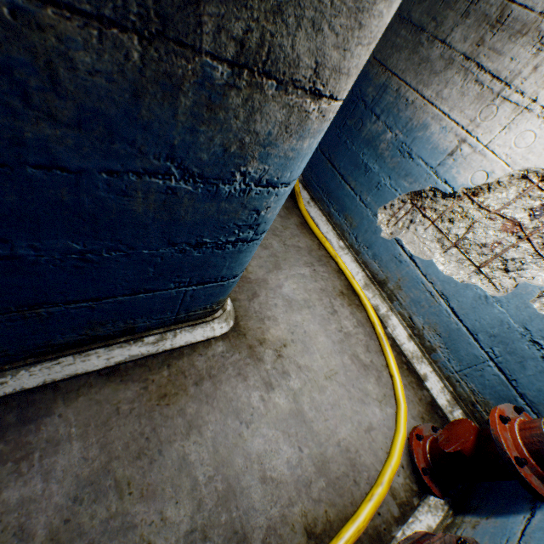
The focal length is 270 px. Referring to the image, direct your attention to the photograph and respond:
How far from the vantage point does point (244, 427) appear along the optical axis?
5.51 feet

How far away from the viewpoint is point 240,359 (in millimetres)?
1934

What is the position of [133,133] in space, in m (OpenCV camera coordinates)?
(-0.35, -0.35, 0.68)

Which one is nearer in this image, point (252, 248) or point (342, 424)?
point (252, 248)

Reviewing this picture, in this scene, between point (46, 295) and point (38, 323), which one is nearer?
point (46, 295)

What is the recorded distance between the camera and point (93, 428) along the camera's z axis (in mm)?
1380

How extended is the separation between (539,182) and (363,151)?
1473 millimetres

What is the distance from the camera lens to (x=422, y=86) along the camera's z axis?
7.62 feet

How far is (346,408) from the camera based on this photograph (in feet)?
6.75

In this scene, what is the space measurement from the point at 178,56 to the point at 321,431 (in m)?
2.09

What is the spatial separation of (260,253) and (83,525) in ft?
6.86

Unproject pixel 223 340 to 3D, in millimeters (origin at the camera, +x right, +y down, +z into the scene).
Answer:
(-353, 494, 1965)

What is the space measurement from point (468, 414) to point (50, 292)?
3.04 meters

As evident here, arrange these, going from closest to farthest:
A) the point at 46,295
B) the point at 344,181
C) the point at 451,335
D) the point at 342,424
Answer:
1. the point at 46,295
2. the point at 342,424
3. the point at 451,335
4. the point at 344,181

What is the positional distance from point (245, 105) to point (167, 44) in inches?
9.1

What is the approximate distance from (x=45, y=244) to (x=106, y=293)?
1.21 ft

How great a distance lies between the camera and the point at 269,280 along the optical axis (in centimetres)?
252

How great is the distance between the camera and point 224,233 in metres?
1.17

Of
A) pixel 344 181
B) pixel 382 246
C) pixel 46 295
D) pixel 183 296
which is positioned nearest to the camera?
pixel 46 295

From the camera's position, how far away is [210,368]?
71.2 inches

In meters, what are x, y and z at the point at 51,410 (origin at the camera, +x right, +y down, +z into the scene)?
(-1.10, 0.69, 1.35)

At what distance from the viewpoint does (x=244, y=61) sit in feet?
2.16

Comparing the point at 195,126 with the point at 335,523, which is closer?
the point at 195,126
